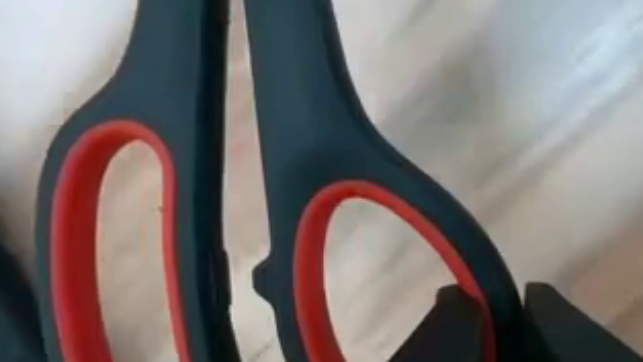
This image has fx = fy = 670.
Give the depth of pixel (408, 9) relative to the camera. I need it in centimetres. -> about 16.9 cm
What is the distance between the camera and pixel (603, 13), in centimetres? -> about 14.5 cm
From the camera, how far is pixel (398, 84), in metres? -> about 0.170 m
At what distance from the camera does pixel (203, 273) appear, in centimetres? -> about 10.7 cm
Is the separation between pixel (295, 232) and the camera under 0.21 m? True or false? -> true
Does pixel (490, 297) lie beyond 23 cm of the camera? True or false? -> false
